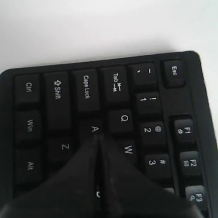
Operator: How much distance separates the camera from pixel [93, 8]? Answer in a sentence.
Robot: Looking through the camera, pixel [93, 8] is about 17.6 centimetres away.
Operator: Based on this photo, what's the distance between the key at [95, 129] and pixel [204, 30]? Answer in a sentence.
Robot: The key at [95, 129] and pixel [204, 30] sit about 11.7 centimetres from each other.
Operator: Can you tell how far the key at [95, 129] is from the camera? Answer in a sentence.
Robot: Relative to the camera, the key at [95, 129] sits at a depth of 13.9 centimetres.
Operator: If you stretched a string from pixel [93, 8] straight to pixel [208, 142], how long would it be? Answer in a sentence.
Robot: Measured point to point, pixel [93, 8] and pixel [208, 142] are 12.9 centimetres apart.
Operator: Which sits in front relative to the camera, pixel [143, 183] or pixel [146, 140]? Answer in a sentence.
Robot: For pixel [143, 183] versus pixel [146, 140], closer to the camera is pixel [143, 183].
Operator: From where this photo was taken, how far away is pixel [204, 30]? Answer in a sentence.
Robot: The distance from the camera to pixel [204, 30] is 17.7 centimetres.
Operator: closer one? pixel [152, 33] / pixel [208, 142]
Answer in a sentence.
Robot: Looking at pixel [152, 33] and pixel [208, 142], what sits nearer the lens is pixel [208, 142].
